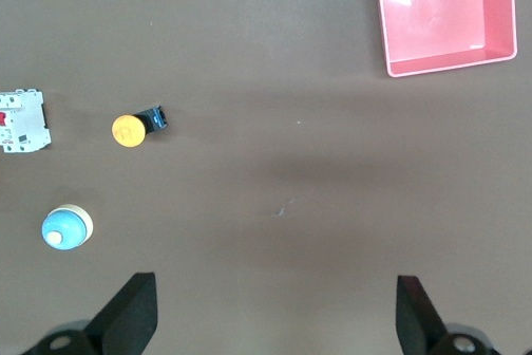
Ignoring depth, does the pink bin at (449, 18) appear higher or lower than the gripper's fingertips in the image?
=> The pink bin at (449, 18) is higher in the image.
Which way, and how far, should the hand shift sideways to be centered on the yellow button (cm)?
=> Close to 19.9 cm to the left.
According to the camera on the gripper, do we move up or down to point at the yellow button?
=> Up, as the camera sees it.
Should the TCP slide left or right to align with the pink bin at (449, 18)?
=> My answer: right.
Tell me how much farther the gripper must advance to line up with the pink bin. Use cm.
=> Approx. 36.6 cm.
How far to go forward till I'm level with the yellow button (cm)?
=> 32.6 cm more.
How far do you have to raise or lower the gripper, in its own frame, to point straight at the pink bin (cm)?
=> 16.7 cm up relative to the gripper axis.
